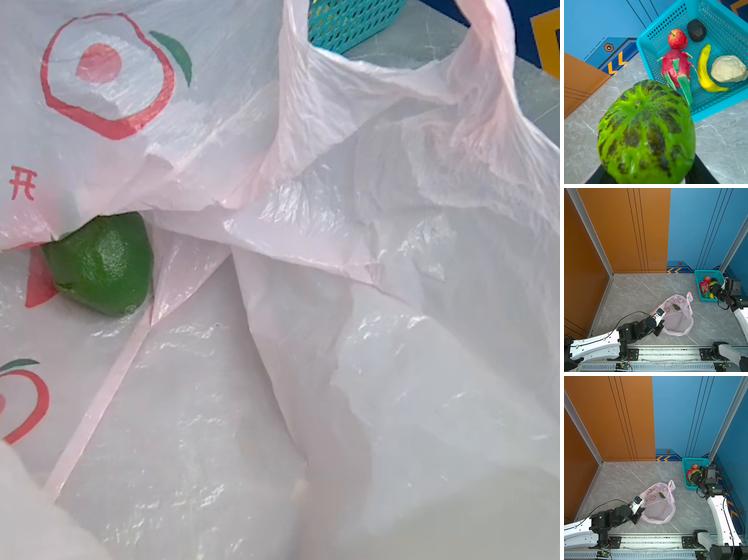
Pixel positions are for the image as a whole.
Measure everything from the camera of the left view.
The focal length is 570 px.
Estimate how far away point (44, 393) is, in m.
0.326
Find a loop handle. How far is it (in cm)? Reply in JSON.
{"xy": [490, 1], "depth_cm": 16.4}
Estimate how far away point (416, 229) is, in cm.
23.5
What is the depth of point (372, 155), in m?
0.232
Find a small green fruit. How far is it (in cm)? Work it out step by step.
Pixel: (103, 267)
Edge pixels: (57, 287), (152, 250)
Apparent size = sqrt((152 - 57)^2 + (287 - 250)^2) = 102 px
Physical size: about 5.8 cm
Depth = focal length * physical size / apparent size = 570 * 5.8 / 102 = 32.4 cm
